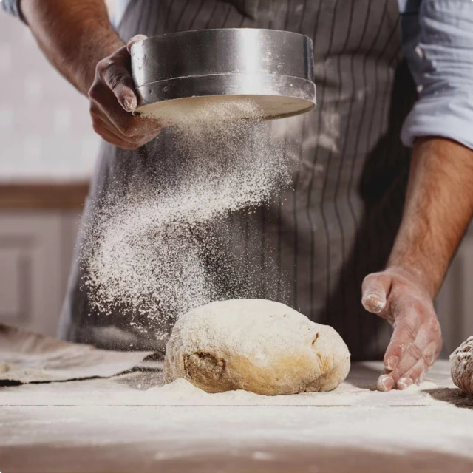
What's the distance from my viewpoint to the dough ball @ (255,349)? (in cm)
130.5 centimeters

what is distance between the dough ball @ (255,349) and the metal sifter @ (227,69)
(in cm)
33.5 centimeters

